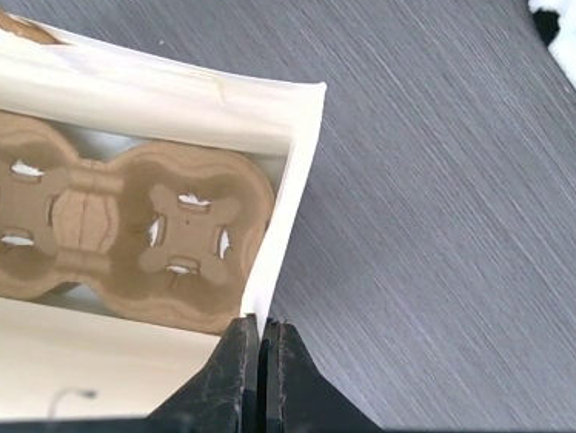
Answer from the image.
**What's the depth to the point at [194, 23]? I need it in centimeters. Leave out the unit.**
40.1

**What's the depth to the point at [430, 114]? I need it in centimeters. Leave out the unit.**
40.1

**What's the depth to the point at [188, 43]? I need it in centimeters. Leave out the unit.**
40.0

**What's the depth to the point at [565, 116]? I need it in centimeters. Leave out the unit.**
40.3

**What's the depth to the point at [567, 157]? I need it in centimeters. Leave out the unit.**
40.1

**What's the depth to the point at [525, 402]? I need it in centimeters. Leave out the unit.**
38.8

